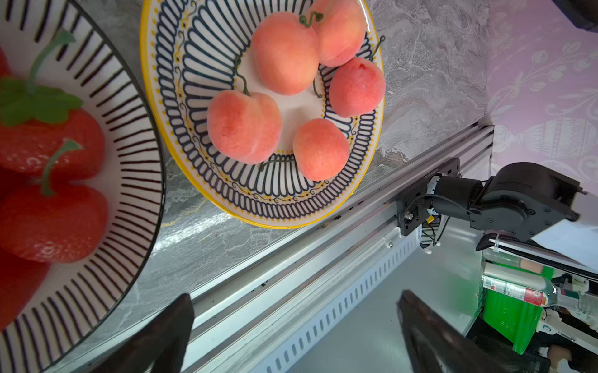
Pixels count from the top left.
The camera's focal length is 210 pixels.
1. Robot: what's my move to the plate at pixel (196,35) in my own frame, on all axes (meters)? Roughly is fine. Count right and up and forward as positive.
-0.07, 0.11, 0.11
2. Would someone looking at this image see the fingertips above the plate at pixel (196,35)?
no
